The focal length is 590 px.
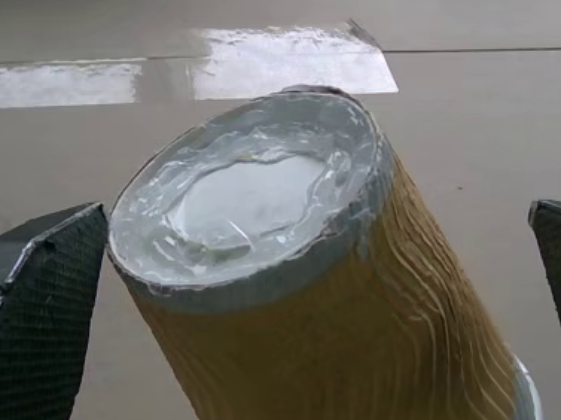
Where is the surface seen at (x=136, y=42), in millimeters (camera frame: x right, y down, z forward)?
(-71, -83, 281)

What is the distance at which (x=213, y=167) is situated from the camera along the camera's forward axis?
0.339 feet

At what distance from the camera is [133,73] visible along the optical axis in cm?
26.4

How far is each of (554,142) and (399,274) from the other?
0.542 ft

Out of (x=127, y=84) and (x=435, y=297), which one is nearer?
(x=435, y=297)

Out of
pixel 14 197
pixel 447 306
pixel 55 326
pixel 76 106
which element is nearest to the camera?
pixel 55 326

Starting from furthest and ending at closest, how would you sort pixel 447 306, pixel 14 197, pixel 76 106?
pixel 76 106
pixel 14 197
pixel 447 306

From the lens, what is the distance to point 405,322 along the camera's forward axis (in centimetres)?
9.7

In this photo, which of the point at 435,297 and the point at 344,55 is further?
the point at 344,55

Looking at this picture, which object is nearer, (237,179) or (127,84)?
(237,179)

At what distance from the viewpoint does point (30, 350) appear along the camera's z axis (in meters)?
0.073

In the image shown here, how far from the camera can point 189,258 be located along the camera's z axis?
3.42 inches

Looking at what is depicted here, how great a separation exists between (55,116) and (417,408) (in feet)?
0.655

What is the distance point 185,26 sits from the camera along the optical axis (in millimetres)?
289

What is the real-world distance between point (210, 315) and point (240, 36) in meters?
0.217

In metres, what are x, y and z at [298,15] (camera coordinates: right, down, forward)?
(0.009, -0.100, 0.294)

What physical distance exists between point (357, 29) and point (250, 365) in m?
0.226

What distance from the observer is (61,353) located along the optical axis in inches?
3.23

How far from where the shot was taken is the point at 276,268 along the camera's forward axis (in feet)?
0.290

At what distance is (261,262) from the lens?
0.089 metres

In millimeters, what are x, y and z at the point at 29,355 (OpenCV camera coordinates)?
(-31, 18, 72)

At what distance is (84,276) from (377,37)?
8.78 inches

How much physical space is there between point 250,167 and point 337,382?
1.48 inches
